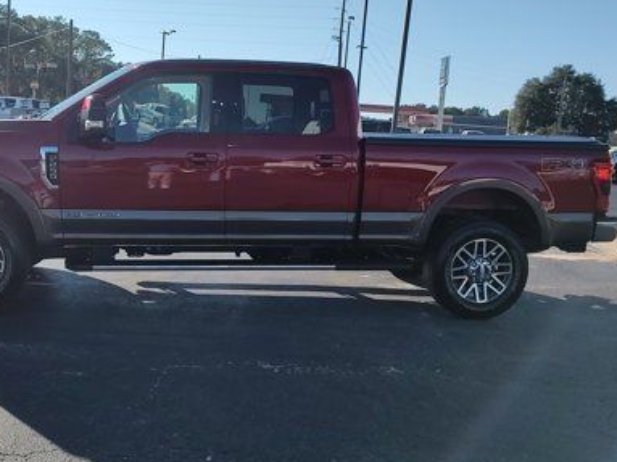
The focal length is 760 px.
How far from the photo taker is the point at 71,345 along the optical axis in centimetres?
554

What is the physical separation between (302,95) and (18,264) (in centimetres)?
276

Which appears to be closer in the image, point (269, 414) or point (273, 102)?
point (269, 414)

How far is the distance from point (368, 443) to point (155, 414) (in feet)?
4.03

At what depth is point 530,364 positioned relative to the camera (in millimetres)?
5684

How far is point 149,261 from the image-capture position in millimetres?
6506

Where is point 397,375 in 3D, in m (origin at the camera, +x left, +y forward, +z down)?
(-0.60, 5.25, 0.99)

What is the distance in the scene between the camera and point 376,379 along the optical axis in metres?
5.16

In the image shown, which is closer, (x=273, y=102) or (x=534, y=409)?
(x=534, y=409)

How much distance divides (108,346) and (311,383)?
5.16 ft

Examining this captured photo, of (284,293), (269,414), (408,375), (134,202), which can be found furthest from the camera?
(284,293)

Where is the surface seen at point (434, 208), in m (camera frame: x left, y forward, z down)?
(-1.10, 6.69, -0.20)

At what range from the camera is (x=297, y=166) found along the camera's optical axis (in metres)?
6.41

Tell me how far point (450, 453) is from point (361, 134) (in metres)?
3.28

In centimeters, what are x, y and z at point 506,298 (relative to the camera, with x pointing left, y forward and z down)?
(-177, 688, 60)

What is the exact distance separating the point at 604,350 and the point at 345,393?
251 centimetres

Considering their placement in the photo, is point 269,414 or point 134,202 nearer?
point 269,414

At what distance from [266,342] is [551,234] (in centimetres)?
287

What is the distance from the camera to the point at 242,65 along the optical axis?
6.53 m

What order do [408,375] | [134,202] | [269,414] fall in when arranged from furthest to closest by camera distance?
[134,202] → [408,375] → [269,414]

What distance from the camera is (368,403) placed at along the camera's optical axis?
471 centimetres

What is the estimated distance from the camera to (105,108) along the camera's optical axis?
19.6 feet

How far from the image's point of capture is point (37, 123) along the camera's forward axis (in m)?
6.17
